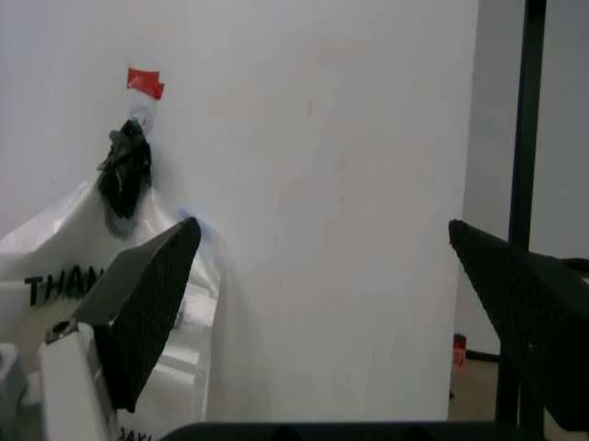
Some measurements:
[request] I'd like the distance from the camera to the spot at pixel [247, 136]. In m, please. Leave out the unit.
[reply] 0.459
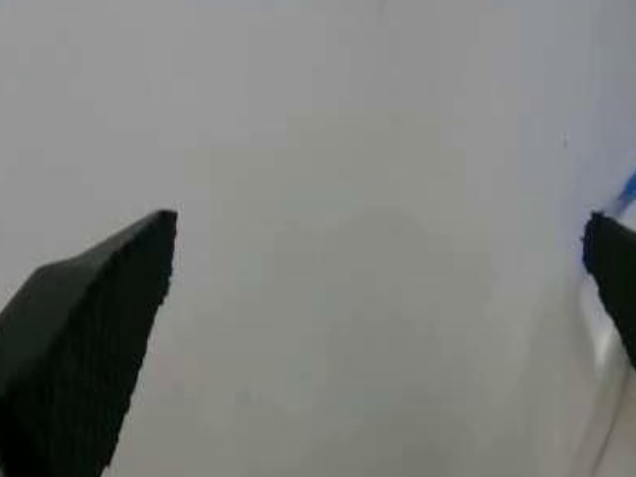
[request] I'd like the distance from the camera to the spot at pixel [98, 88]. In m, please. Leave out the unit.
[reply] 0.430
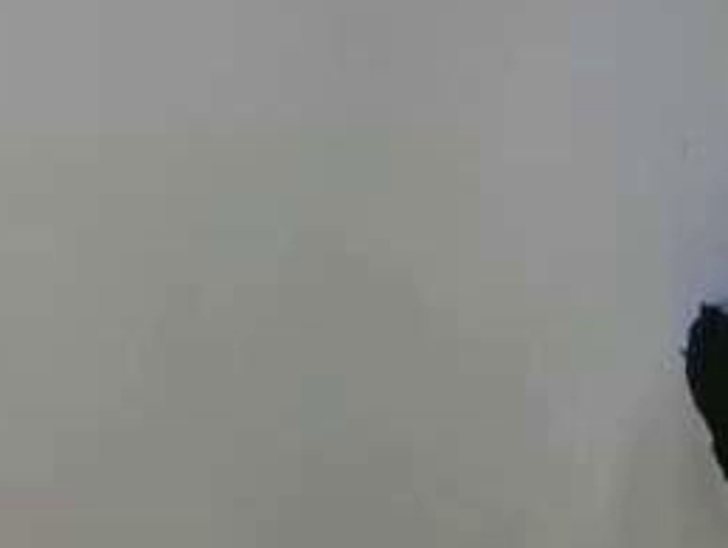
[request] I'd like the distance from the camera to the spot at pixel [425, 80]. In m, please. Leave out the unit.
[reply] 0.435
